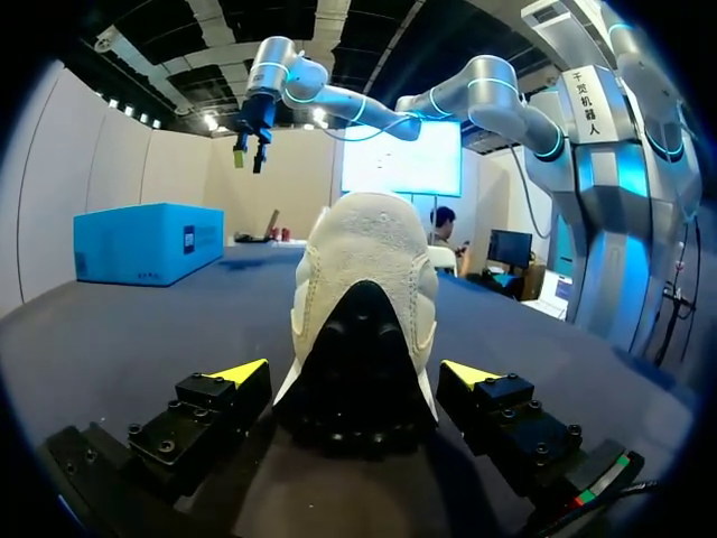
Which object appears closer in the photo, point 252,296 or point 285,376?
point 285,376

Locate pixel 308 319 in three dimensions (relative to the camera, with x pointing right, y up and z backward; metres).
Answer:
(-0.019, -0.018, -0.093)

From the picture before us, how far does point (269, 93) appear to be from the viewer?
0.402 m

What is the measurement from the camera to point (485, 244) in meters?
2.473

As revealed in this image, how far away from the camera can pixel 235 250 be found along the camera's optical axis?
792 mm

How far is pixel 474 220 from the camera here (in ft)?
7.665

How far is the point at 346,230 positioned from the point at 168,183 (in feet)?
9.032

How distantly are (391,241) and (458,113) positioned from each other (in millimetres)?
665

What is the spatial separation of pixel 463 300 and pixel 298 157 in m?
2.333

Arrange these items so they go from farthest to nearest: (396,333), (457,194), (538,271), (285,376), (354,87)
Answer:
(354,87) > (538,271) > (457,194) > (285,376) > (396,333)

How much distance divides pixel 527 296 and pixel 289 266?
2.607m

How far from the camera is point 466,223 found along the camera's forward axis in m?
2.305

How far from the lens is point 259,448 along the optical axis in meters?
0.088

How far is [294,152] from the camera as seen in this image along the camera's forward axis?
7.131 feet

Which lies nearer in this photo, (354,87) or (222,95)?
(222,95)

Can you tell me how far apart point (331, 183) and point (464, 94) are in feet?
6.453

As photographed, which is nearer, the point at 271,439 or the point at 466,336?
the point at 271,439

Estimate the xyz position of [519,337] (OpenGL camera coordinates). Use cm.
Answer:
(19.8, -7.7, -23.1)

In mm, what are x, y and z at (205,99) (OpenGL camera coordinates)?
(-3385, 3936, -3380)

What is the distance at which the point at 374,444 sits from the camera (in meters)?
0.096

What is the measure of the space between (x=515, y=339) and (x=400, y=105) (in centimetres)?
80.1

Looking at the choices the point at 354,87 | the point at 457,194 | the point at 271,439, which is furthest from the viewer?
the point at 354,87

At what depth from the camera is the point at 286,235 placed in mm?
1788
